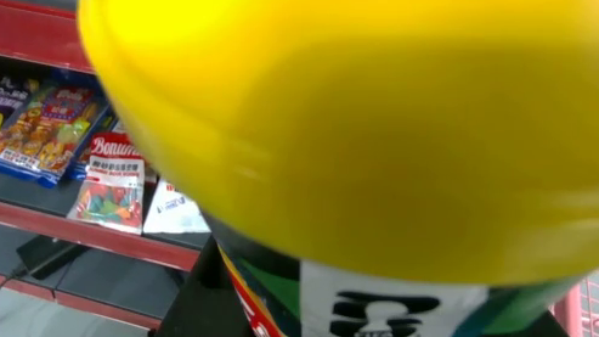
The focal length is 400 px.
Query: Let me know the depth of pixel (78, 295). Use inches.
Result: Approximately 39.1 in
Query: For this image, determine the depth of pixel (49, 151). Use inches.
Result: Approximately 27.3 in
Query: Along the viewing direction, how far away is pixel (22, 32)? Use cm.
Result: Approximately 29.3 cm
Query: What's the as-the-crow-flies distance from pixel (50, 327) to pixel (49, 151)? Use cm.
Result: Approximately 61.4 cm
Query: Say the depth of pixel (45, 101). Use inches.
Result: Approximately 29.7 in
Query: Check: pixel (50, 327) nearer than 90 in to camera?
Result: Yes
